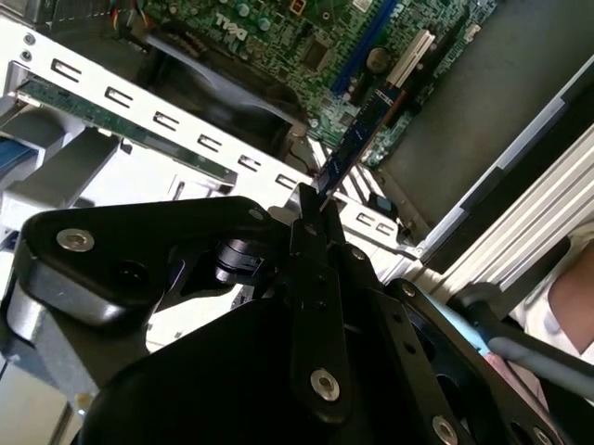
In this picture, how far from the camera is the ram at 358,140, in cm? That's 14.6 cm.
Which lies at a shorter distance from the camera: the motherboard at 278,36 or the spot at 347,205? Closer: the spot at 347,205
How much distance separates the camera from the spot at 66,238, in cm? Looks like 7.0 cm.
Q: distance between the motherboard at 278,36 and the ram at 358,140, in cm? roughly 19.6 cm
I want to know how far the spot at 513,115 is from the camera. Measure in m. Roughly 0.246 m from the viewpoint.
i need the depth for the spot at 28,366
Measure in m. I'd say 0.077 m.
